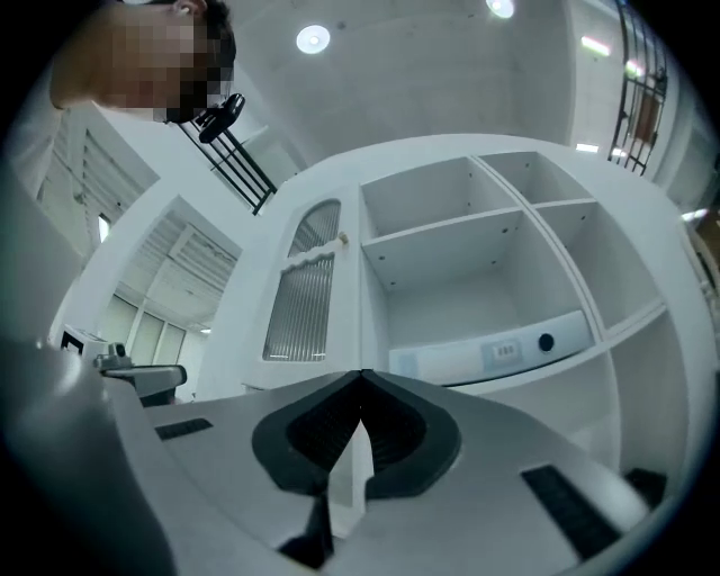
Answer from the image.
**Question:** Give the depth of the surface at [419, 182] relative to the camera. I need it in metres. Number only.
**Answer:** 0.540

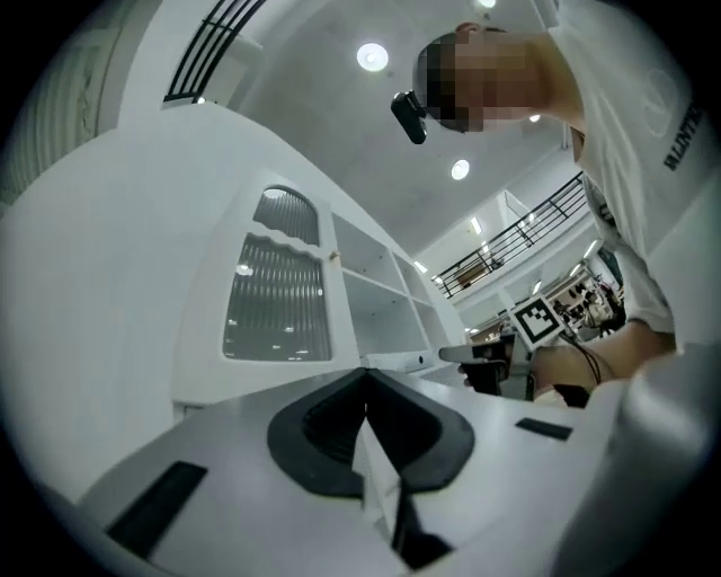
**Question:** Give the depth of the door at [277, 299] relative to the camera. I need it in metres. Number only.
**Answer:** 0.284

